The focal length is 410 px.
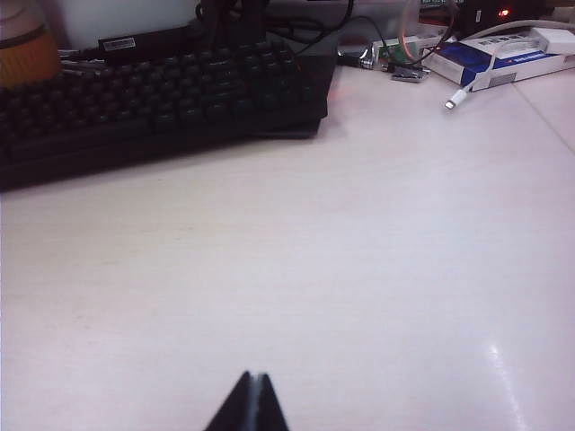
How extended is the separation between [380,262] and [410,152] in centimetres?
14.6

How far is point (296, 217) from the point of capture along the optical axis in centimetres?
31.3

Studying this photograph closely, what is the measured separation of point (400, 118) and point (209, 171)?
20.7 centimetres

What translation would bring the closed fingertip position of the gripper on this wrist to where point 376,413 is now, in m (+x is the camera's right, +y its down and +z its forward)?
(0.049, 0.058, 0.104)

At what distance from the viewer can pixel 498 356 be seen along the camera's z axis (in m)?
0.22

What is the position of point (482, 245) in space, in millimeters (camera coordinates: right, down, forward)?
(129, 20, 282)

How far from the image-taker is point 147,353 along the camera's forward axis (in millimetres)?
230

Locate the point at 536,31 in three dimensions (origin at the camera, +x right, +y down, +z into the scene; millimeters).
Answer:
(303, -232, 512)

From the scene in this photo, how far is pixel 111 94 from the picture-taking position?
0.39 m

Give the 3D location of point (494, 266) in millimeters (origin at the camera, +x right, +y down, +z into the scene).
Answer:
(130, 32, 267)

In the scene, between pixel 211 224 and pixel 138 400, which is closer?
pixel 138 400

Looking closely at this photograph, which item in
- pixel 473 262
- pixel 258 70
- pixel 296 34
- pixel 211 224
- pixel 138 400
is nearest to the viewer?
pixel 138 400

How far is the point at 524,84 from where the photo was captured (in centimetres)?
48.1

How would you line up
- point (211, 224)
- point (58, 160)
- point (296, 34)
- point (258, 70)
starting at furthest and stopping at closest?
point (296, 34) > point (258, 70) > point (58, 160) > point (211, 224)

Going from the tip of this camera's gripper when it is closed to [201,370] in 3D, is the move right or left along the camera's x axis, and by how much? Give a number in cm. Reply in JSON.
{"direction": "left", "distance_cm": 4.1}

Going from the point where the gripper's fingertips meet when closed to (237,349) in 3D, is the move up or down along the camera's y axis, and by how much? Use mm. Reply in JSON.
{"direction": "down", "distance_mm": 37}

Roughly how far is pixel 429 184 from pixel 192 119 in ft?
0.70

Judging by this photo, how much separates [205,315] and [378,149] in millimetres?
228

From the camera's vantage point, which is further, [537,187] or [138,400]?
[537,187]

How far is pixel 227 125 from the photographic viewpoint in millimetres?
373

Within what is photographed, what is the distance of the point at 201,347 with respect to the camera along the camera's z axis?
23.1cm

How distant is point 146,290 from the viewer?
265 millimetres

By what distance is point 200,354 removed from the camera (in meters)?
0.23

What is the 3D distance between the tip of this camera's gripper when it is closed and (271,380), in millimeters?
130

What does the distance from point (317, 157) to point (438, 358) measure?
213mm

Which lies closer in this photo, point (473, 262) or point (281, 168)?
point (473, 262)

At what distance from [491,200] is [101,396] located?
11.60 inches
